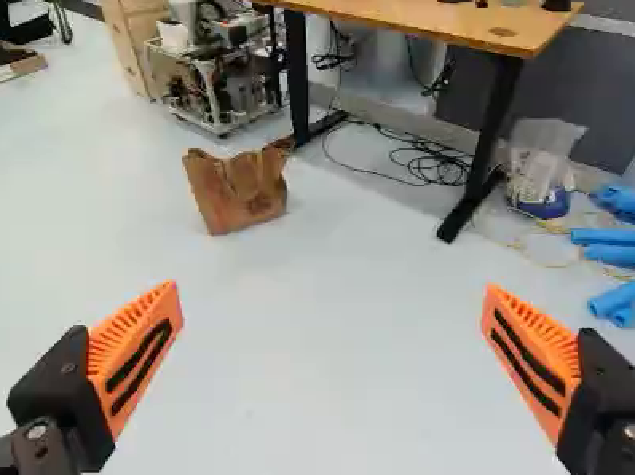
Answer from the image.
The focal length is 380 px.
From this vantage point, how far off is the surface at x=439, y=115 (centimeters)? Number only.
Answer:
175.9
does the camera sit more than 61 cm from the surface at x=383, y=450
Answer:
Yes
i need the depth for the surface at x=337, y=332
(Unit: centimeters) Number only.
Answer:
111.2
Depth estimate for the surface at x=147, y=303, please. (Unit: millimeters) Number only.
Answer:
161
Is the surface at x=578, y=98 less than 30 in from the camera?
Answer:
No
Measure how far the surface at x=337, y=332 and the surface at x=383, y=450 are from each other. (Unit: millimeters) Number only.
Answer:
320
